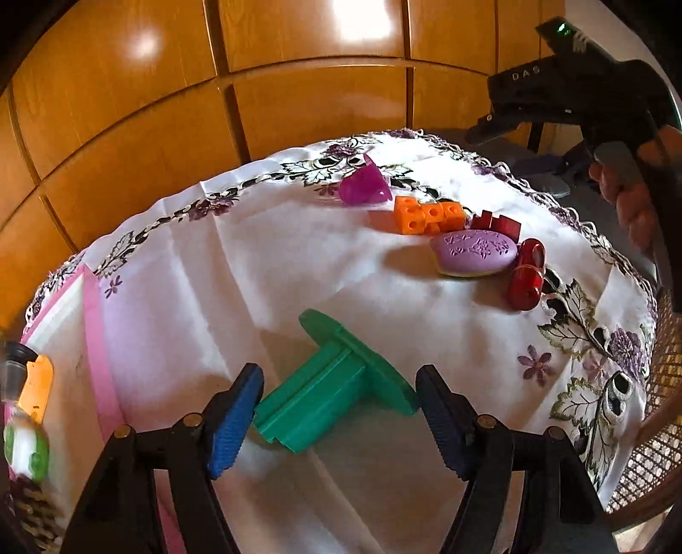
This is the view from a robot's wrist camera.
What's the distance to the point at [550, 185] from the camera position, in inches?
The depth is 12.1in.
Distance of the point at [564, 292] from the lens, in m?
Looks like 0.160m.
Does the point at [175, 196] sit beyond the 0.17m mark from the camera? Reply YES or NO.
YES
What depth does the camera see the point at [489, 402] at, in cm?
It's roughly 11.9cm from the lens.
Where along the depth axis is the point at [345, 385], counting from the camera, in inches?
4.0in, roughly.
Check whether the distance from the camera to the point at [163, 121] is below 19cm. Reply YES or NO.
NO
